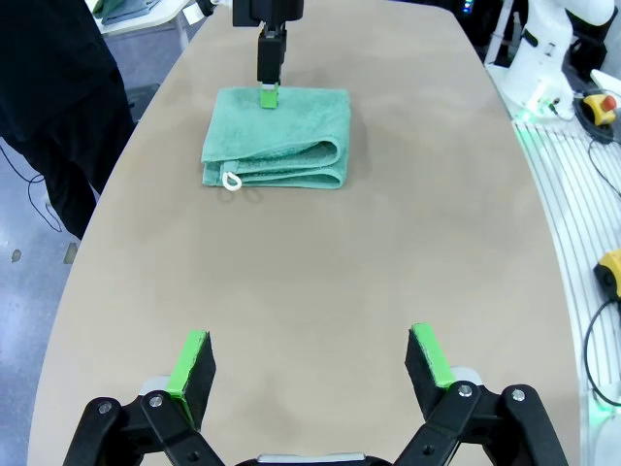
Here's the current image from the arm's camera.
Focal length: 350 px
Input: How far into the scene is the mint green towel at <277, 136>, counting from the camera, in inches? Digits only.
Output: 17.1
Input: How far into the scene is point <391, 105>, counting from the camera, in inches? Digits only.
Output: 19.6
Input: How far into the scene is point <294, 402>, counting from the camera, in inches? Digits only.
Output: 11.6
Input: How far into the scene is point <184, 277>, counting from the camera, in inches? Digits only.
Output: 14.2
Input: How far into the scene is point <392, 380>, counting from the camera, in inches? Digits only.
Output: 11.9
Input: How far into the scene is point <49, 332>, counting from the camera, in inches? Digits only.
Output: 47.7
